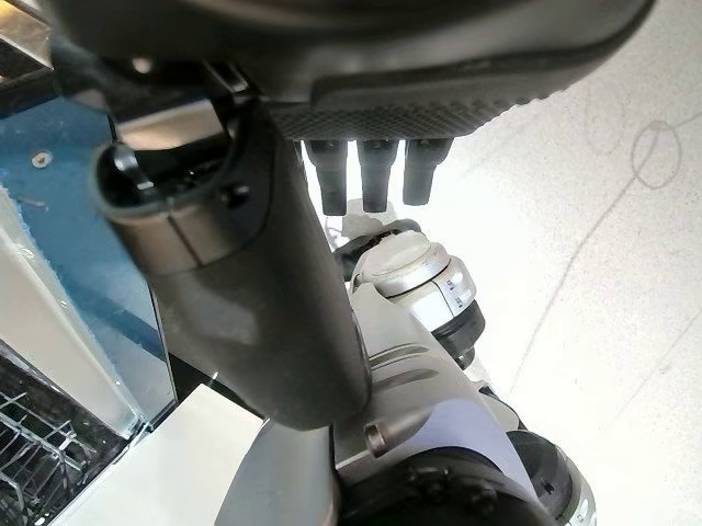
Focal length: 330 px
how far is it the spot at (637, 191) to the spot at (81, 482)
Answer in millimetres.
1114 mm
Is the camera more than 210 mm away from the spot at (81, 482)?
yep
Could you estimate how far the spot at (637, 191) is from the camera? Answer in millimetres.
693 mm
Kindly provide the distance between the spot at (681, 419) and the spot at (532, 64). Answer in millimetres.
1085 mm
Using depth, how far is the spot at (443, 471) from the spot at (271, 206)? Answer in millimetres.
90 mm
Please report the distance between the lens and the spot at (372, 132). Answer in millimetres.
71 mm
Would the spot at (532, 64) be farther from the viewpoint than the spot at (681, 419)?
nope
